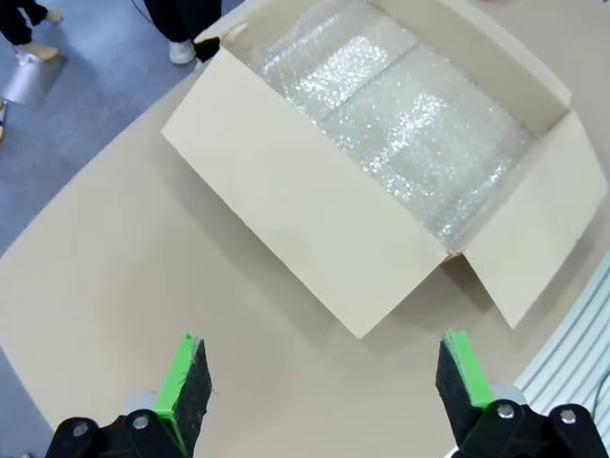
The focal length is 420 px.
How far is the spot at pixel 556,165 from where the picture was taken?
about 408 millimetres

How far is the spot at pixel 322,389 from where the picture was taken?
about 452 millimetres

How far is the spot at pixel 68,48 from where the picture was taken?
about 1669 millimetres

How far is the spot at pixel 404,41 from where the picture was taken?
about 548 millimetres

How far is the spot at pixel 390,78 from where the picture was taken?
about 534 millimetres

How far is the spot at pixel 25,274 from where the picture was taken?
about 490 millimetres

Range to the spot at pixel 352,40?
about 550 millimetres

